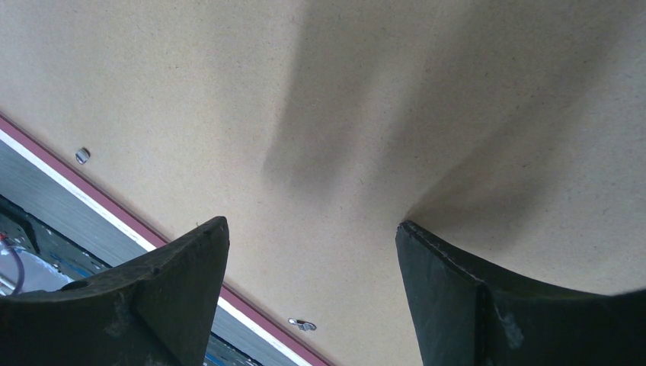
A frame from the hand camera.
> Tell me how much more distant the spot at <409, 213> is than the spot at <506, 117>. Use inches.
1.5
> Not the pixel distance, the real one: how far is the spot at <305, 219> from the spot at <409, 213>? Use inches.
2.2
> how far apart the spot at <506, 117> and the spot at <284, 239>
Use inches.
5.1
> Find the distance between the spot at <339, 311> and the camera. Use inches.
8.3
